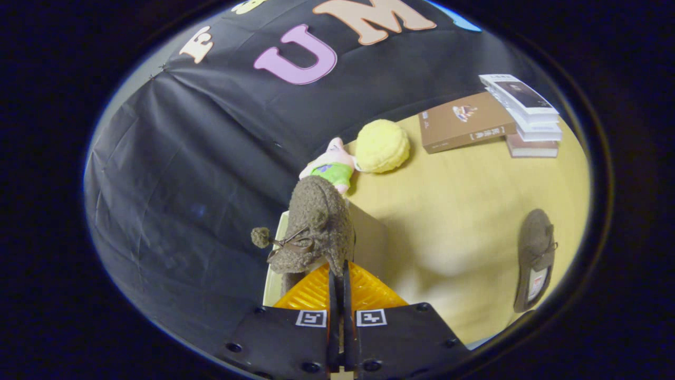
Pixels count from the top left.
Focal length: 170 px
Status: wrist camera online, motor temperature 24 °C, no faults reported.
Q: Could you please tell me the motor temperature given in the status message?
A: The motor temperature is 24 °C.
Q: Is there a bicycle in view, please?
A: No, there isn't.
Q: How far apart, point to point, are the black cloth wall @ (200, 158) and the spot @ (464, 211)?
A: ~101.1 cm
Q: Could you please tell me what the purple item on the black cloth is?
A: It is a cut-out letter U.
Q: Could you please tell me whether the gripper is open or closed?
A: Closed or nearly closed.
